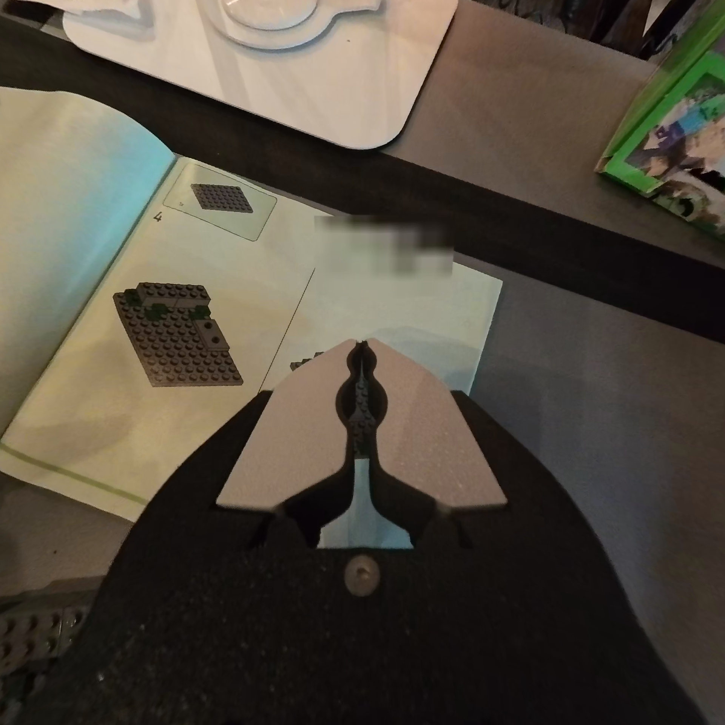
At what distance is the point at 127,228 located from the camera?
0.162 m

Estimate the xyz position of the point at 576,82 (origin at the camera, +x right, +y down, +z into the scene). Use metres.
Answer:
(0.145, -0.190, 0.206)

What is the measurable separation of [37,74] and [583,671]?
1.139ft

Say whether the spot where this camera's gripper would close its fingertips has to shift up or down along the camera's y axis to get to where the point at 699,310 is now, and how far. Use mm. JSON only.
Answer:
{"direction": "up", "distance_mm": 21}

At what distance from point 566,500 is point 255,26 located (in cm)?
29.3

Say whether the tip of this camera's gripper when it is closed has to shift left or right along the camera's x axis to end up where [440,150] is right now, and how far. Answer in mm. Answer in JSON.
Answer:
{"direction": "right", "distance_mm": 48}

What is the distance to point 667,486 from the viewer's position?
6.00 inches

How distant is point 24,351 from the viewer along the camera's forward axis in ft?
0.463

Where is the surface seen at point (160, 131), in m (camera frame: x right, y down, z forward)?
(-0.121, -0.139, 0.182)

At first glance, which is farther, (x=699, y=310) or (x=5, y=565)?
(x=699, y=310)

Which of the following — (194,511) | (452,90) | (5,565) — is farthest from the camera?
(452,90)

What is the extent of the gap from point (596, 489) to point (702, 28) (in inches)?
9.22

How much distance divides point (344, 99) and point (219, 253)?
12.8 cm

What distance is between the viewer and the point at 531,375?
16.1 centimetres

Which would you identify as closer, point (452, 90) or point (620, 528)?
point (620, 528)

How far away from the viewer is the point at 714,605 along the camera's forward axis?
14.2 cm

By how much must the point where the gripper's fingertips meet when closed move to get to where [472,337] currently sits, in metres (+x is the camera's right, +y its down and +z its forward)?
(0.059, -0.005, 0.018)

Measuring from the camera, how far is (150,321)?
15.3 centimetres

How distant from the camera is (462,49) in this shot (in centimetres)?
20.7

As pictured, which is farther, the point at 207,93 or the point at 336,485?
the point at 207,93

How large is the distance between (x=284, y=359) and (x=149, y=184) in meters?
0.123

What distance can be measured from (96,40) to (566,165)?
0.996ft

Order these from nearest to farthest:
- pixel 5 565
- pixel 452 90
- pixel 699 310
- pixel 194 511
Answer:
1. pixel 194 511
2. pixel 5 565
3. pixel 699 310
4. pixel 452 90

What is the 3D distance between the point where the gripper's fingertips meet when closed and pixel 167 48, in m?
0.229

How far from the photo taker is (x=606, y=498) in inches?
5.90

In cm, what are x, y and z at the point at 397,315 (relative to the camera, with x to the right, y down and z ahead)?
(1.9, -2.5, 16.3)

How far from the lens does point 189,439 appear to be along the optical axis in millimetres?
143
